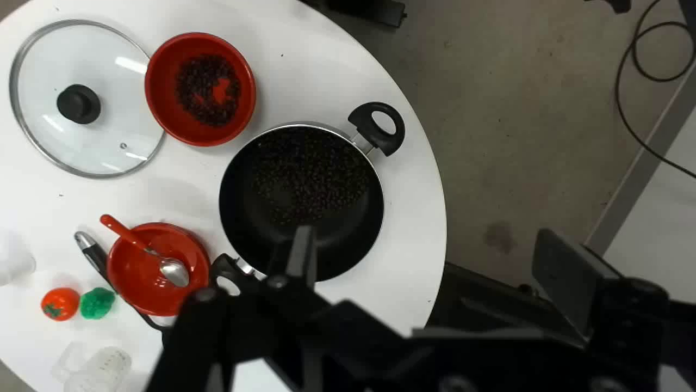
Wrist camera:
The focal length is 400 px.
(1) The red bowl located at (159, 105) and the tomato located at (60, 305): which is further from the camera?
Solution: The tomato
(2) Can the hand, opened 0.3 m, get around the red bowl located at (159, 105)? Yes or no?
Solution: Yes
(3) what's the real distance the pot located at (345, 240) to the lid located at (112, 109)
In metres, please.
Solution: 0.428 m
